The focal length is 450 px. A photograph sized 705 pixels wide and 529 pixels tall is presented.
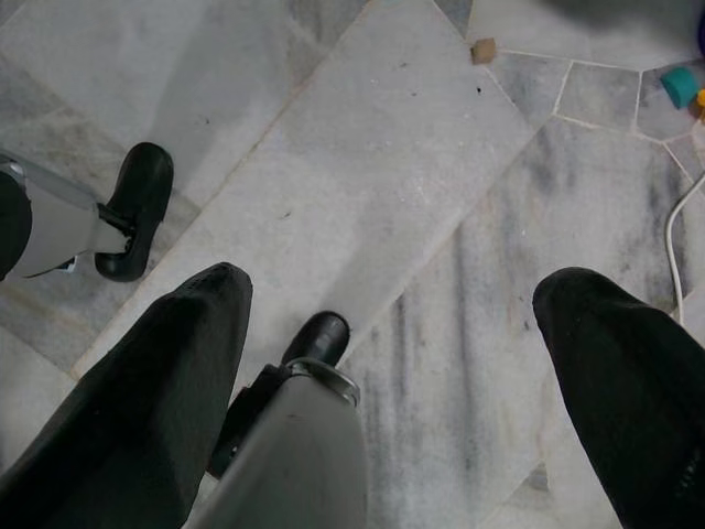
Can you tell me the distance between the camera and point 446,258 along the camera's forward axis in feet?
2.062

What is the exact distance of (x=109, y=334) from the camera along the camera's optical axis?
62.4 centimetres

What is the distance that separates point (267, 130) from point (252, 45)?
0.377 ft

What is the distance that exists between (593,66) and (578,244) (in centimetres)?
24.4

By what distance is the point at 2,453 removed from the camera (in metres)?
0.636

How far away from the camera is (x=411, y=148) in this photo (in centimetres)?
61.4

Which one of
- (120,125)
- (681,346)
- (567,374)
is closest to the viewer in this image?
(681,346)

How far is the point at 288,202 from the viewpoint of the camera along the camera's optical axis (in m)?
0.617

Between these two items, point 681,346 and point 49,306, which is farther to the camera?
point 49,306

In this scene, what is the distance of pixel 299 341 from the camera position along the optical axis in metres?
0.612

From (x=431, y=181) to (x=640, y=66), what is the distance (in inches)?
12.77

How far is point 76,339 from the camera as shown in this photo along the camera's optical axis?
62.3cm

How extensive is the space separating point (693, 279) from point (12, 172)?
79.8 centimetres

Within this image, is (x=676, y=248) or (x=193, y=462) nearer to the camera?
(x=193, y=462)

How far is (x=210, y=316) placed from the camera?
3.02 inches

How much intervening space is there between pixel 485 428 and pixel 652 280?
321 mm

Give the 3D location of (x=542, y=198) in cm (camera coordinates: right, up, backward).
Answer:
(27.0, 8.7, -62.4)

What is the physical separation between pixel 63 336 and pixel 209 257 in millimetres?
237

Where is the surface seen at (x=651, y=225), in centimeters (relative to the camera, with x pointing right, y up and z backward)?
(42.6, 5.0, -62.4)

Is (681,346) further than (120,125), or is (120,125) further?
(120,125)

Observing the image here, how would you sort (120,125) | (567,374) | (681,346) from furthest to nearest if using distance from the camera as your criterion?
(120,125) > (567,374) > (681,346)

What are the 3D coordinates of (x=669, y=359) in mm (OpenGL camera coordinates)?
(46, -14, -64)

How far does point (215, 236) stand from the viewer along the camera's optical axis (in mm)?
619
